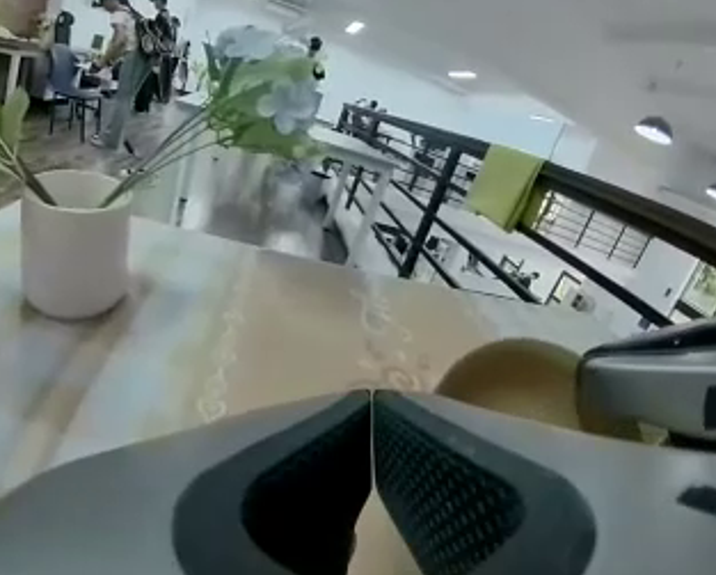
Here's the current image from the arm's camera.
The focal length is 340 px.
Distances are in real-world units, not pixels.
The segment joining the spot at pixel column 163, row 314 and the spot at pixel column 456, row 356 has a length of 29 centimetres.
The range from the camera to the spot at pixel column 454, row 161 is 139 centimetres.
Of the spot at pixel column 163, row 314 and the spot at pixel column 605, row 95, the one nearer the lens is the spot at pixel column 163, row 314.
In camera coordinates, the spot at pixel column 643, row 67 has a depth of 287 centimetres.
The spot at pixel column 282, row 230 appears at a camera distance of 222 centimetres.
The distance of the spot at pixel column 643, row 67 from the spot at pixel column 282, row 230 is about 451 centimetres.
